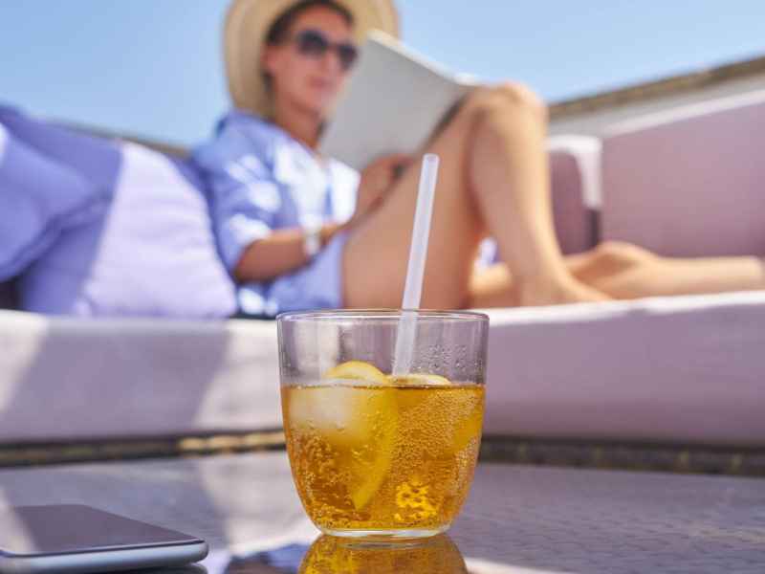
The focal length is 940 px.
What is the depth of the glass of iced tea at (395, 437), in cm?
49.2
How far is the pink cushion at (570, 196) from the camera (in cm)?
212.9
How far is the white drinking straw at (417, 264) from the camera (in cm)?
55.8
